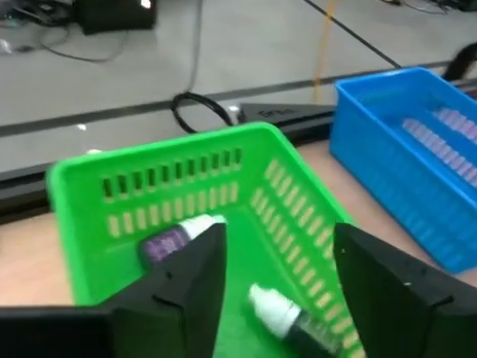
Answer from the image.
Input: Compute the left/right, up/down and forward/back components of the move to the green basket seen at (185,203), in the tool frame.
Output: Left: 0.045 m, down: 0.021 m, forward: 0.071 m.
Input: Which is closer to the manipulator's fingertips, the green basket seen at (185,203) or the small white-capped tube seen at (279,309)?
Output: The small white-capped tube.
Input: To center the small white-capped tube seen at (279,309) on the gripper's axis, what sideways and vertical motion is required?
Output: Right: 0.004 m, down: 0.056 m.
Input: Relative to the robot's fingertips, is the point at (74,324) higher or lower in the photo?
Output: Lower.
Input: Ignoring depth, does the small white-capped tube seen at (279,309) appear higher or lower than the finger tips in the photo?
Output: Lower.
